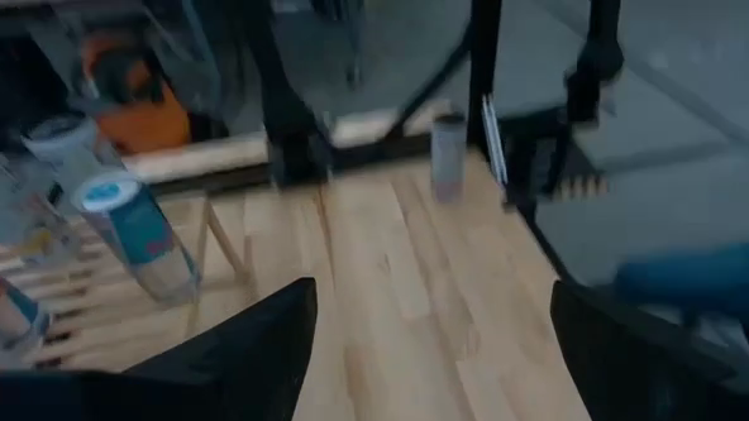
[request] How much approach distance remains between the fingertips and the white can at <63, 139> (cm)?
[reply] 27.2 centimeters.
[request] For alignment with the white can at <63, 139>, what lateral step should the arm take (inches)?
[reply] Left 12.6 inches.
